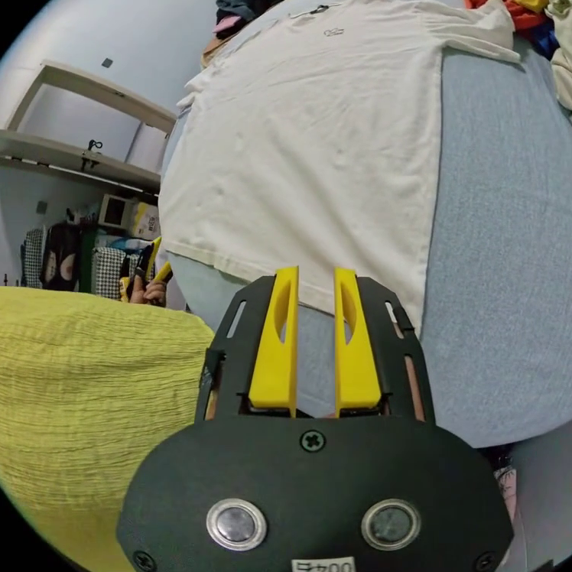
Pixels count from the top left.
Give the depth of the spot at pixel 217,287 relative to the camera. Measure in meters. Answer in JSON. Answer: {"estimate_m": 0.397}
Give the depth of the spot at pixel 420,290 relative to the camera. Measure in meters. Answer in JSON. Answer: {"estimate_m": 0.207}
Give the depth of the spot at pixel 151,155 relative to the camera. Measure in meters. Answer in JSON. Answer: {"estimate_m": 3.017}
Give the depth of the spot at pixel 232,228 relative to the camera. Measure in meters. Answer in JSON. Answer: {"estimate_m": 0.376}
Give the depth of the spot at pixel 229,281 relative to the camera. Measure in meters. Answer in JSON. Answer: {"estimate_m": 0.380}
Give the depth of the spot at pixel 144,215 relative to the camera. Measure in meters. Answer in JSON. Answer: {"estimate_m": 1.654}
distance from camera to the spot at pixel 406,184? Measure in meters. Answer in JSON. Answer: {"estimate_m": 0.217}
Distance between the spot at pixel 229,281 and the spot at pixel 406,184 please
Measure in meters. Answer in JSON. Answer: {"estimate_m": 0.319}
